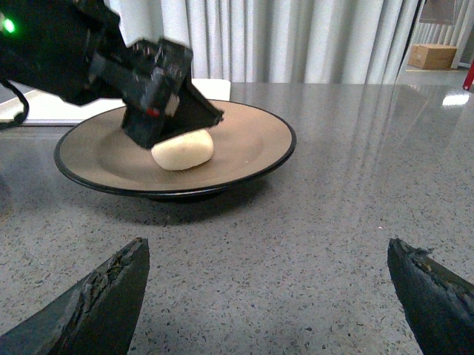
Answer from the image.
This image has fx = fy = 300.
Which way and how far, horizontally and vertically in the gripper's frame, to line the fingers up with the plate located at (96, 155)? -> left 13.7 cm, down 4.4 cm
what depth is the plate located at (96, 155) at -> roughly 26.7 cm
